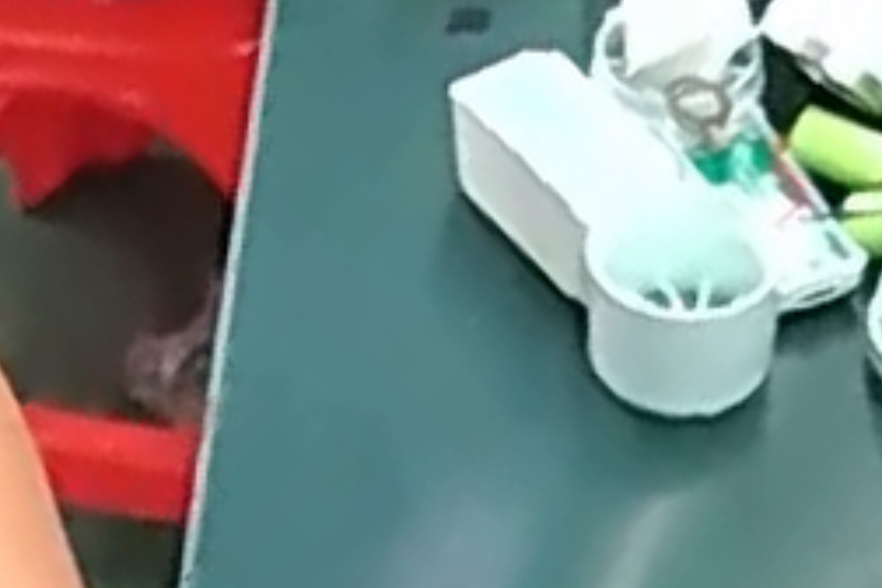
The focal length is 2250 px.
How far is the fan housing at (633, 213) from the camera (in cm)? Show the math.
Endpoints: (500, 61), (745, 403)
True size ≈ 9.3 cm
Apparent size = √((745 - 500)² + (403 - 61)²) = 421 px
Depth = focal length × true size / apparent size = 2250 × 9.3 / 421 = 49.7 cm
